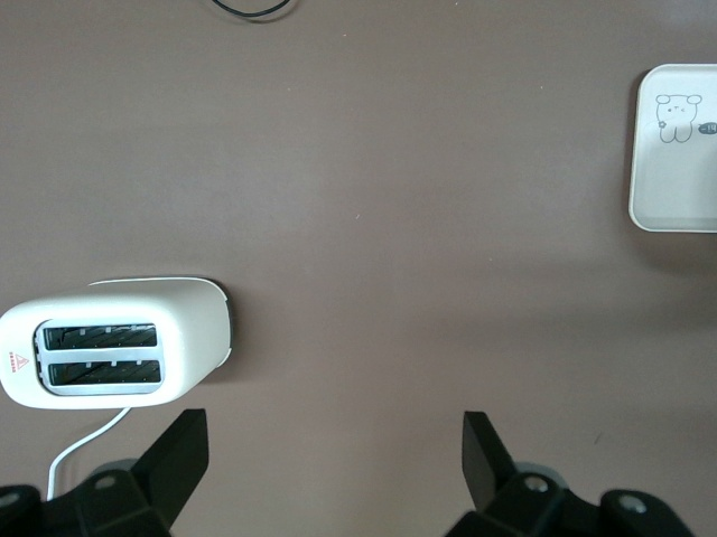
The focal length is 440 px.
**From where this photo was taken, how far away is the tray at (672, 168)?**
592 millimeters

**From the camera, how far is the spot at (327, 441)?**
649 millimeters

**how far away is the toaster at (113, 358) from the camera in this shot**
501 millimeters

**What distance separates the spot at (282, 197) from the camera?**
613 millimeters

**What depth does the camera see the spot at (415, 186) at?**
608 millimeters

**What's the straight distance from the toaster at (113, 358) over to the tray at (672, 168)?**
762 millimeters

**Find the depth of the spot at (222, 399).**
646 millimeters

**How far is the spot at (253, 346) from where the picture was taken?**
637 millimeters

